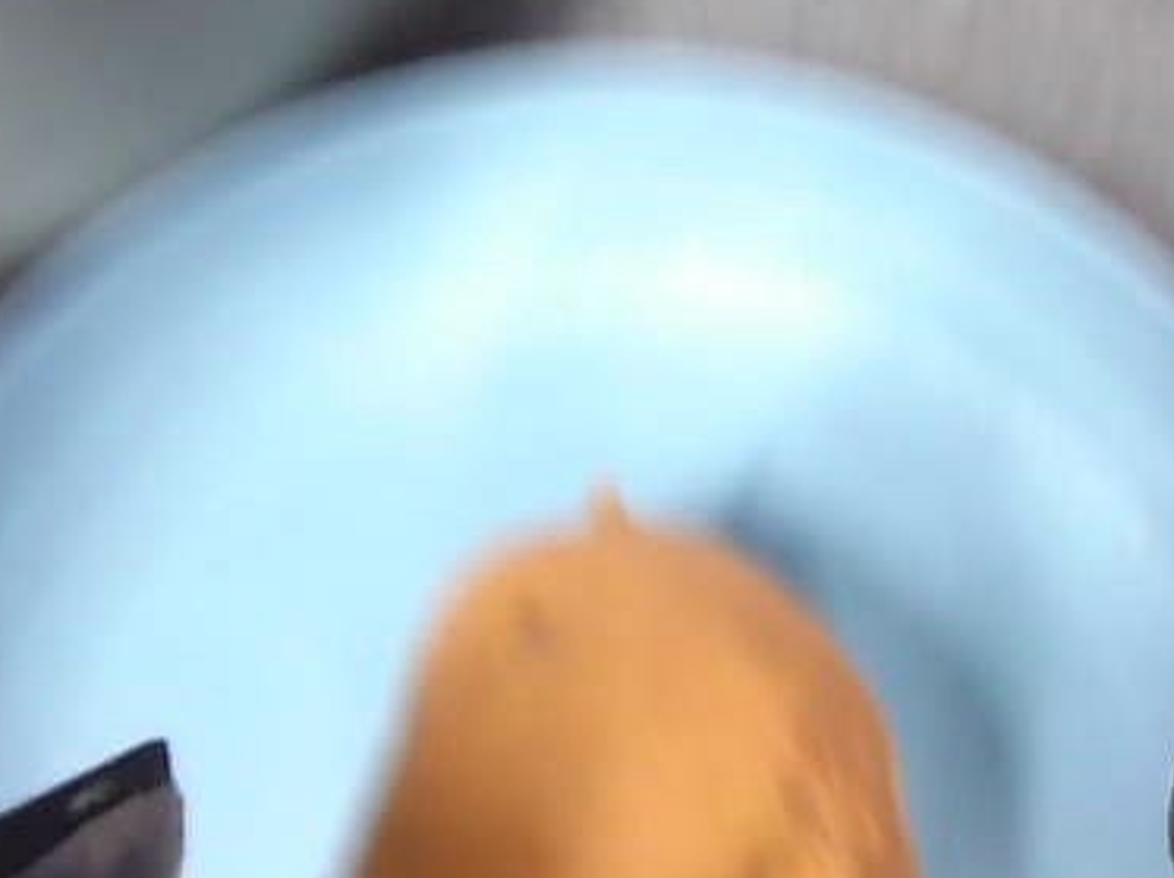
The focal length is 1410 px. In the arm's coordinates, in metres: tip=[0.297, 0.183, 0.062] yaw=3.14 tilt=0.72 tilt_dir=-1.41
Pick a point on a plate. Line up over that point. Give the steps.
Plate: pixel (451, 291)
Where the gripper would land: (681, 779)
Offset right in the picture ≈ -0.038 m
Offset up in the picture ≈ 0.074 m
Picture right, in the arm's axes = (cos(yaw), sin(yaw)) = (cos(3.14), sin(3.14)) = (-1.000, 0.002)
Picture up, in the arm's axes = (-sin(yaw), cos(yaw)) = (-0.002, -1.000)
Move = offset right × picture right + offset up × picture up = -0.038 × (-1.000, 0.002) + 0.074 × (-0.002, -1.000) = (0.038, -0.074) m
Goal = tip + move = (0.297, 0.183) + (0.038, -0.074) = (0.335, 0.109) m
Distance to move = √(0.038² + (-0.074)²) = 0.083 m
Lined up before moving (within 0.02 m)? 0.083 ≥ 0.02, so no
